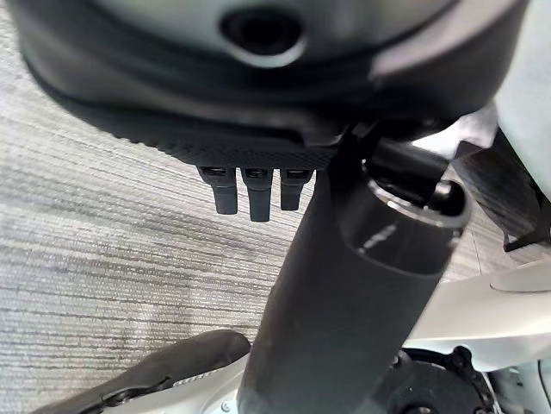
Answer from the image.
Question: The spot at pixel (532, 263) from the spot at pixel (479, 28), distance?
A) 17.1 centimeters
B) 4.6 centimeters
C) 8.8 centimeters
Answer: A)

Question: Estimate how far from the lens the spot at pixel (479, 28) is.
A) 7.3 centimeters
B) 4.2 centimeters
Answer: B)

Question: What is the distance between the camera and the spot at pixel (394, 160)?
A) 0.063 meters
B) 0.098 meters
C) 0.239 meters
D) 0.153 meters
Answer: A)

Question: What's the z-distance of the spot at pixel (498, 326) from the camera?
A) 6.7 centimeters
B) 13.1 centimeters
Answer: B)

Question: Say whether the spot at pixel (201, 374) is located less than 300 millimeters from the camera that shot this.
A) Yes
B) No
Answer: A)

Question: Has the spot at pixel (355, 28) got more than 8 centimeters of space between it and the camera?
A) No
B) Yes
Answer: A)

